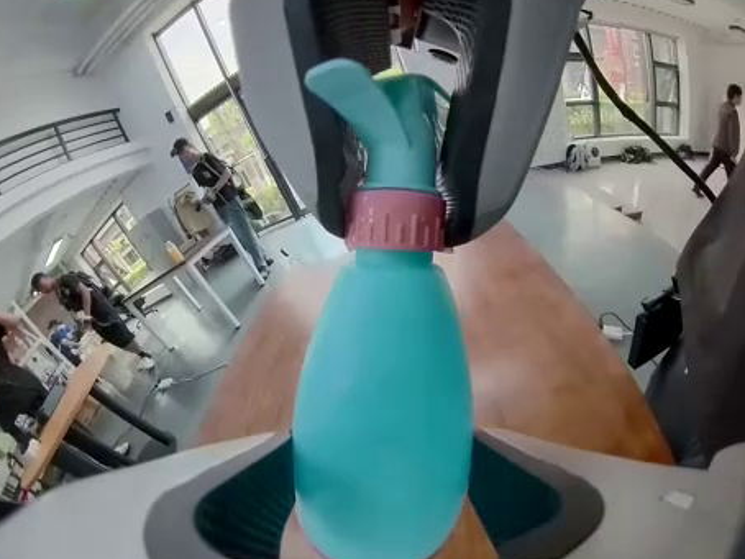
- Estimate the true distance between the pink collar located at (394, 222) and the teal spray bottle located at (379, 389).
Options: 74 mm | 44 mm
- 44 mm
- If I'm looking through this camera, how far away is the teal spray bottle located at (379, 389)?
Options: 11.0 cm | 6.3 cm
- 6.3 cm
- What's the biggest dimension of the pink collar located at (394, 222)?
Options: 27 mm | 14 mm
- 27 mm
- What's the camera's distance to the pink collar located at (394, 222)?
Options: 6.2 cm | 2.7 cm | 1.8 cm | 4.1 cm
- 6.2 cm
